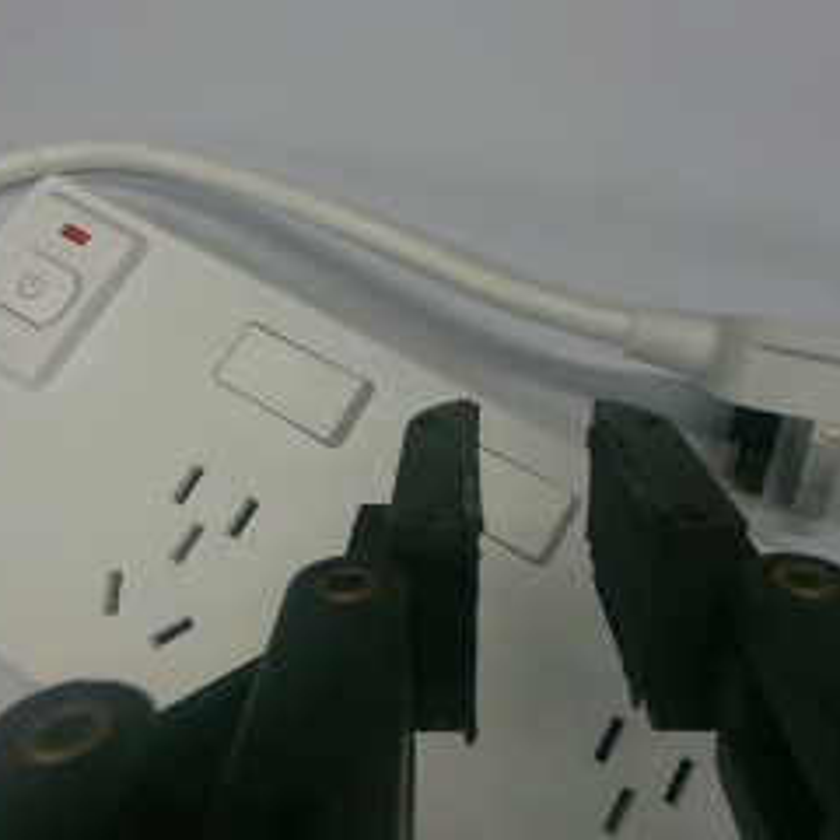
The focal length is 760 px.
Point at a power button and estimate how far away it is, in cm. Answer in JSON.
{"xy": [33, 288], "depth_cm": 15.5}
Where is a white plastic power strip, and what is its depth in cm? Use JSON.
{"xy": [110, 453], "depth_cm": 14.6}
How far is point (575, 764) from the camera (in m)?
0.125
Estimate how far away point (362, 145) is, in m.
0.191
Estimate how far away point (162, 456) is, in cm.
14.5
